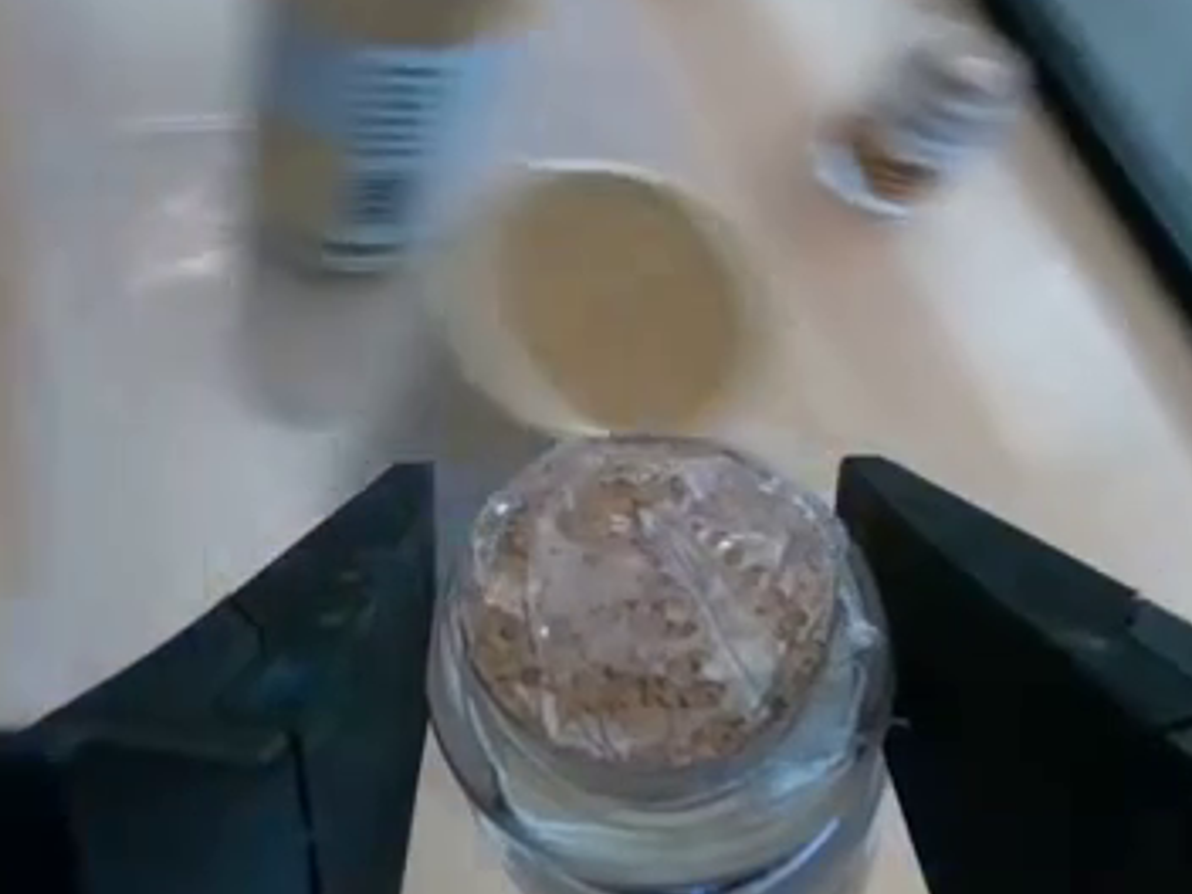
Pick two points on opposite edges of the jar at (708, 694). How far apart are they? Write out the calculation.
Real size ≈ 3.6 cm
Edges: (431, 694), (888, 694)
Size in the image = 888 - 431 = 457 px
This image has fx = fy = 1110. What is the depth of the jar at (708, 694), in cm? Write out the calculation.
Depth = focal length × real size / size in the image = 1110 × 3.6 / 457 = 8.7 cm
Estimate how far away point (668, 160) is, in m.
0.363
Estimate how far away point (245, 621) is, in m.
0.073
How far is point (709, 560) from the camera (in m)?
0.085
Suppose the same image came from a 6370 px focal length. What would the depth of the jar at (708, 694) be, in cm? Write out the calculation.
Depth = focal length × real size / size in the image = 6370 × 3.6 / 457 = 50.2 cm
